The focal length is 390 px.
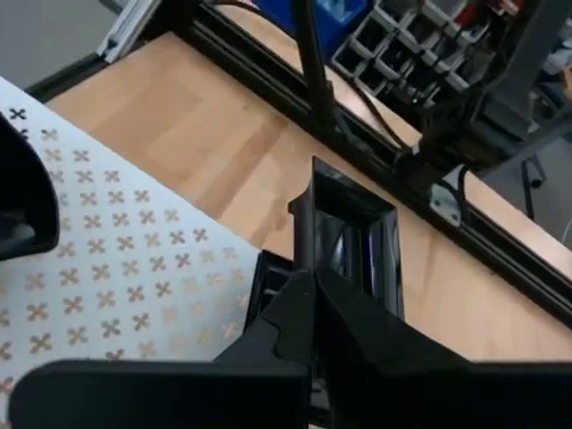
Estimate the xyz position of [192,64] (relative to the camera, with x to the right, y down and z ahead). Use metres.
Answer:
(-0.110, -0.176, 0.448)

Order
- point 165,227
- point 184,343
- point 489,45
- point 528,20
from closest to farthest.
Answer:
point 184,343 < point 165,227 < point 528,20 < point 489,45

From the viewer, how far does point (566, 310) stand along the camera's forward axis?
540mm

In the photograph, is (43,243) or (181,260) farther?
(181,260)

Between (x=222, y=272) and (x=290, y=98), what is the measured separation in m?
0.35

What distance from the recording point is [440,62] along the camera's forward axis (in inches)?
75.13

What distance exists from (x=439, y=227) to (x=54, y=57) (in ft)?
1.57

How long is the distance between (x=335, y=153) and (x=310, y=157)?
0.04 meters

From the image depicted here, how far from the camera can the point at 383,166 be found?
49.9 cm

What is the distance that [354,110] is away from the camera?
1.852 ft

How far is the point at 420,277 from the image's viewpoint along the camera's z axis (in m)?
0.45

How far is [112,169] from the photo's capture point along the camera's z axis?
172 mm

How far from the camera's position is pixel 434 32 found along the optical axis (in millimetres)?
1861

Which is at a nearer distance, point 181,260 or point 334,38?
point 181,260

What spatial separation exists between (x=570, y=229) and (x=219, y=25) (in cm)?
312.3

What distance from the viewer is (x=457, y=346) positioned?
0.42 m

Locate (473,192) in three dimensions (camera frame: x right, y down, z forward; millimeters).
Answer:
(293, -34, 610)
